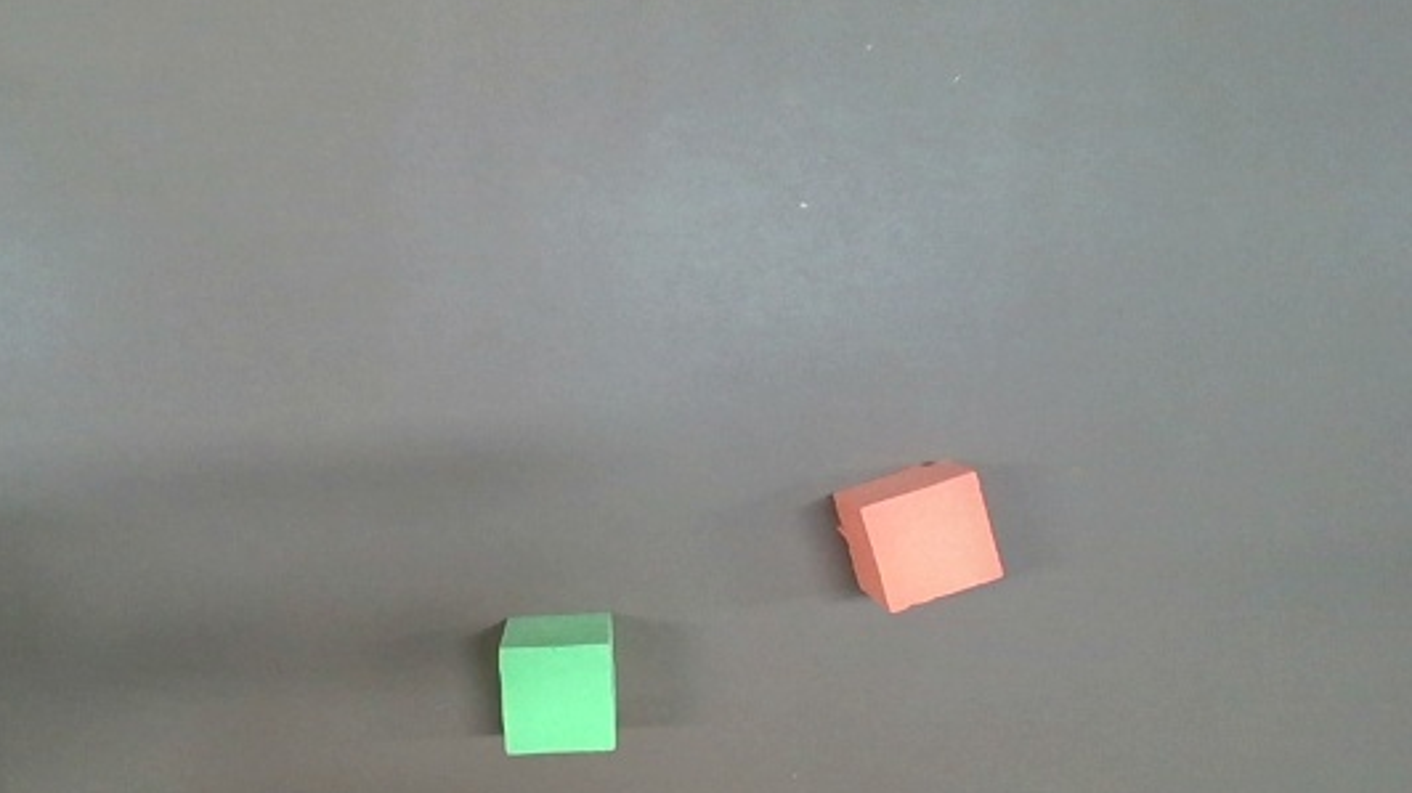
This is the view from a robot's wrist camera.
If the orange block at <914, 523> were nudged slightly leftward in the image, would it get farther sideways from the green cube at <553, 656>?

No.

If this photo were flipped top to bottom, would the orange block at <914, 523> appear to the left or right of the green cube at <553, 656>?

Right.

